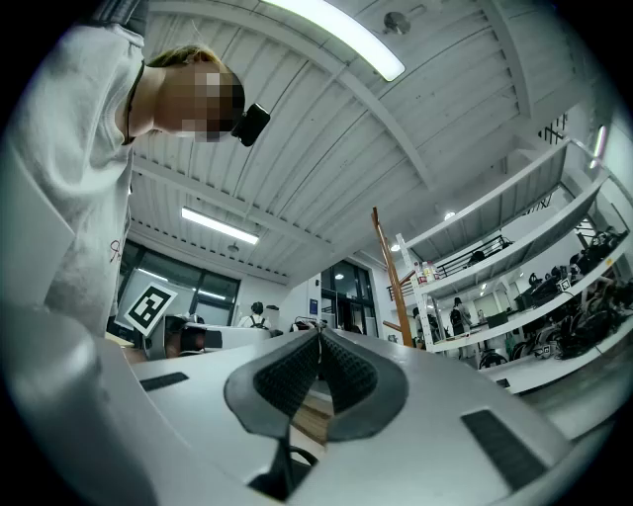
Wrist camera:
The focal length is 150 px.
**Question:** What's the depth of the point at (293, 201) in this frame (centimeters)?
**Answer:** 211.1 centimeters.

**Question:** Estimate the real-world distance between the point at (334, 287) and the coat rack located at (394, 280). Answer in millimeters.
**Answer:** 5511 millimeters.

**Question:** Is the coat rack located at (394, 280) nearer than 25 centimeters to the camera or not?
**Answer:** No.

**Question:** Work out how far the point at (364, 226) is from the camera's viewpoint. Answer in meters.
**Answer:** 2.421 meters.

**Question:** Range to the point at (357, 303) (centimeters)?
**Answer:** 635.7 centimeters.

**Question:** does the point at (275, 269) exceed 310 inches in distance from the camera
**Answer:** No.

